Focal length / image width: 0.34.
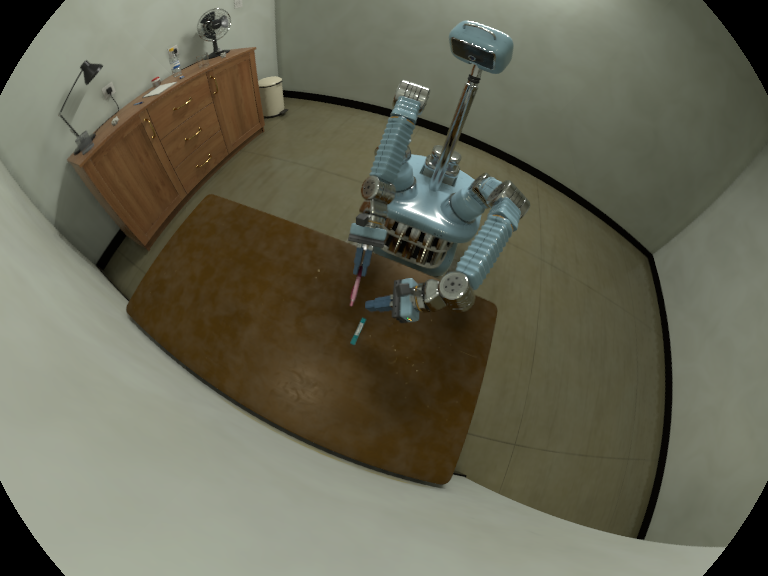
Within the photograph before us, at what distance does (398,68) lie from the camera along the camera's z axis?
163.8 cm

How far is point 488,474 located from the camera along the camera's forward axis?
3.085 feet

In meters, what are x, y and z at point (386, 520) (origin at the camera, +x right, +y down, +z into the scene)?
(0.003, 0.324, 0.258)

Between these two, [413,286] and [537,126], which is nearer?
[413,286]

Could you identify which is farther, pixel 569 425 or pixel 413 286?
pixel 569 425

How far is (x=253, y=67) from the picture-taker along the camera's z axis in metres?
1.229

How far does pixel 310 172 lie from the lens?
5.285 feet

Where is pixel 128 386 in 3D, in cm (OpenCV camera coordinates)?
(-36.8, 14.2, 22.3)

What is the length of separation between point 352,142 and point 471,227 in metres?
1.332

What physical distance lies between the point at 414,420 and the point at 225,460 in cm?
50.2

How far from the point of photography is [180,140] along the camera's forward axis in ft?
3.463

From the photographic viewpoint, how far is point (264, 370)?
63.1 centimetres

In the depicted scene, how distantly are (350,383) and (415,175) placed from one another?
0.976m

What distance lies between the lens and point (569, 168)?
5.812 ft

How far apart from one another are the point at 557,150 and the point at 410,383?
7.584 ft

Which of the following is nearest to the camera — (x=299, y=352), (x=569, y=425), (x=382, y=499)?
(x=382, y=499)

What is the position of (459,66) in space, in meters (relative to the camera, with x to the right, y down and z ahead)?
(0.597, -1.751, 1.458)

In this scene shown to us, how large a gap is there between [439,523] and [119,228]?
2.296 meters

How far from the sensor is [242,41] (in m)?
1.240

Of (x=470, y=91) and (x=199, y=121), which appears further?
(x=199, y=121)

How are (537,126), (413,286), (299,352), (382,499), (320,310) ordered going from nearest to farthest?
1. (382,499)
2. (413,286)
3. (299,352)
4. (320,310)
5. (537,126)

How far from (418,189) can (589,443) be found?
5.844ft

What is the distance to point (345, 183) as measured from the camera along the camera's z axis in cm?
159.6
